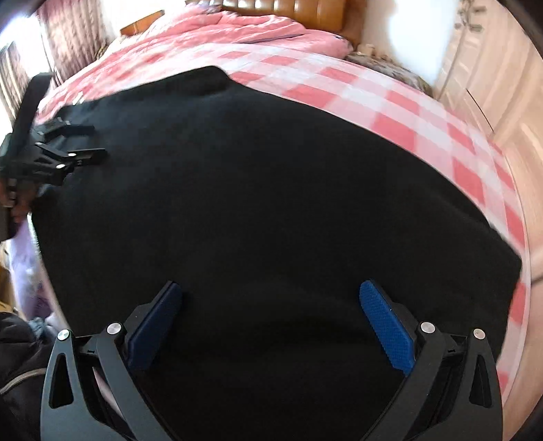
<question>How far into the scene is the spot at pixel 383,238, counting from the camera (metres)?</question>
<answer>0.124 metres</answer>
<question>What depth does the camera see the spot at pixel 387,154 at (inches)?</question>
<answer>6.1 inches</answer>
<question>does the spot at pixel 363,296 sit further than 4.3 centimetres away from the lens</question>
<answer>yes</answer>
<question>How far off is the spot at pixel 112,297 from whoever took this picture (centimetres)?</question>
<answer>10.7 centimetres</answer>
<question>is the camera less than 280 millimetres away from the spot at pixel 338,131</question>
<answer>yes</answer>
